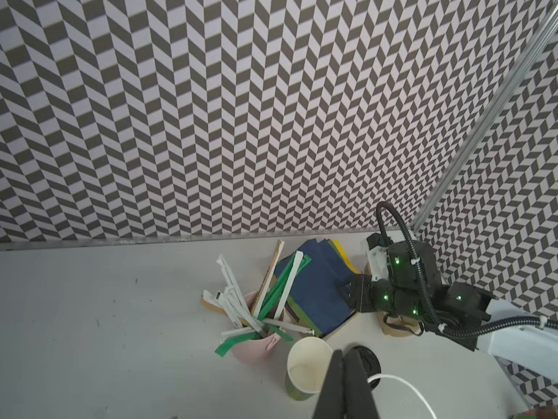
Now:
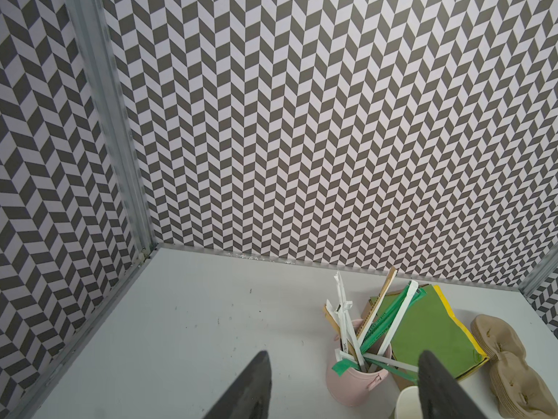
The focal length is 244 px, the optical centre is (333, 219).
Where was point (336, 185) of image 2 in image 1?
[221, 154]
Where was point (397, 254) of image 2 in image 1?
[301, 214]
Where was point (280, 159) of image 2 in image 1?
[139, 128]
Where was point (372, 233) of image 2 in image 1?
[271, 198]
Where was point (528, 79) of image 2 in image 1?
[399, 39]
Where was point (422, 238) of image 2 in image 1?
[321, 196]
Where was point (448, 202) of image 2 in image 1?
[340, 161]
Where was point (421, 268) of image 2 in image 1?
[326, 223]
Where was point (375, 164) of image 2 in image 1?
[261, 129]
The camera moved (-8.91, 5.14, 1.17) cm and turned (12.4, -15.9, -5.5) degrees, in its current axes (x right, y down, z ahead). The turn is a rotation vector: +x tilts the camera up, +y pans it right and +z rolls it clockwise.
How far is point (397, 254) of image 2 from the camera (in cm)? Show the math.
In image 1: (301, 214)
Lens distortion: small
Corrected for the turn = (301, 214) rotated by (-12.4, 15.9, 5.5) degrees = (367, 268)
Disparity in x = 367 − 397 = -30 px
Pixels from centre = 367 − 333 = 34 px
Depth = (focal length × move right − pixels from centre × move ahead) ÷ disparity = (244 × (-8.91) − 34 × 1.17) ÷ (-30) = (-2174.04 − 39.78) ÷ (-30) = -2213.82 ÷ (-30) = 73.8 cm
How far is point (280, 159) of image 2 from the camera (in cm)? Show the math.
In image 1: (139, 128)
Lens distortion: small, but non-square pixels can throw off triangulation
Estimated depth ≈ 54.7 cm
